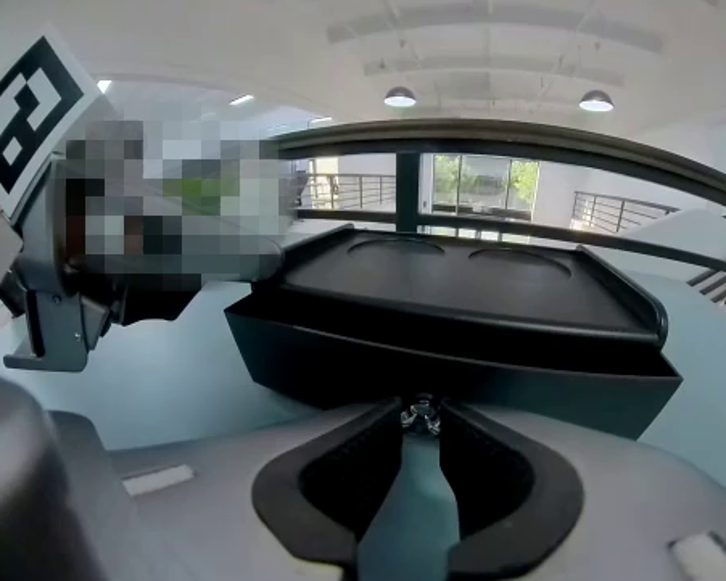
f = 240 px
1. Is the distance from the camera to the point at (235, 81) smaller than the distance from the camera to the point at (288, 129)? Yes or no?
Yes.
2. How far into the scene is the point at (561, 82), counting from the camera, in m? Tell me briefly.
In camera coordinates, the point at (561, 82) has a depth of 2.87 m.
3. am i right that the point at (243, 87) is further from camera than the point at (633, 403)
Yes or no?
Yes.
